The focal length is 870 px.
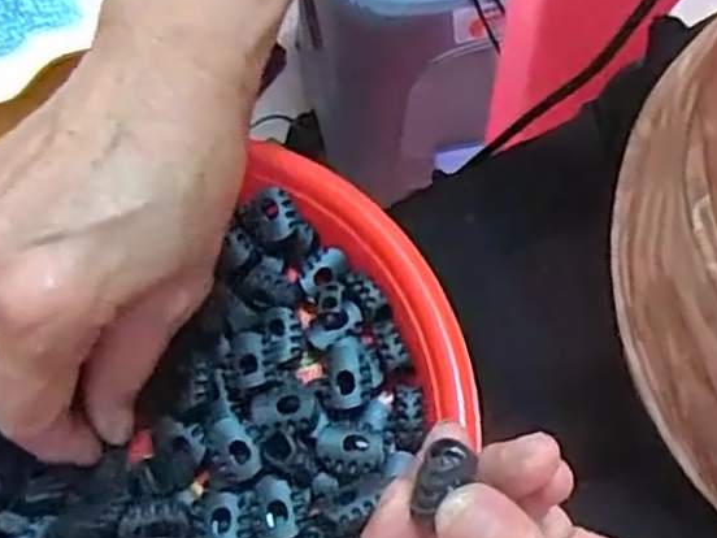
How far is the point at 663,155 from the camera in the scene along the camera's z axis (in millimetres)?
372

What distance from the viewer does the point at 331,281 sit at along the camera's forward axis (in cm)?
31.8

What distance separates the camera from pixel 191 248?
10.02 inches

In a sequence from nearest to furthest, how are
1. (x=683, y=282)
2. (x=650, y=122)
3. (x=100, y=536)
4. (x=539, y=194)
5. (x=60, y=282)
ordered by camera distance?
(x=60, y=282), (x=100, y=536), (x=683, y=282), (x=650, y=122), (x=539, y=194)

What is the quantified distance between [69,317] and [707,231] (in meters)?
0.24

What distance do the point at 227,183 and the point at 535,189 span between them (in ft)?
0.87

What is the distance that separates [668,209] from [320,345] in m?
0.16

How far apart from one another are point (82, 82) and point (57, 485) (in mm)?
129

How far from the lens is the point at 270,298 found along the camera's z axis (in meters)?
0.32

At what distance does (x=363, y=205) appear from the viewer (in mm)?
319

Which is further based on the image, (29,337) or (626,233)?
(626,233)

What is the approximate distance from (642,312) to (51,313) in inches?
9.44

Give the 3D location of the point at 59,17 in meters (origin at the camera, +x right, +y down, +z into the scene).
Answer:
(-0.132, -0.111, 0.389)

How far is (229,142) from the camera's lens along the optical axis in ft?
0.83

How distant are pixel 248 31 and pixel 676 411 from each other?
236 mm

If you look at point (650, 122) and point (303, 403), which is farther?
point (650, 122)

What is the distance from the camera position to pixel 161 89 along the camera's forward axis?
0.24 meters

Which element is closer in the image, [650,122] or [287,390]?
[287,390]

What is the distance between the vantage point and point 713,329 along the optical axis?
33.4 centimetres

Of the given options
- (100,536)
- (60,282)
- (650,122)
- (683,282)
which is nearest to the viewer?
(60,282)

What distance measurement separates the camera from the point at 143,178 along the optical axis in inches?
9.58

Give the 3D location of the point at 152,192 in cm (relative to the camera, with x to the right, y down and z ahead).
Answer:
(-5.7, -2.1, 24.4)

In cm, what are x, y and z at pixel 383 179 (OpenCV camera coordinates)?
(2.5, -8.6, 84.1)
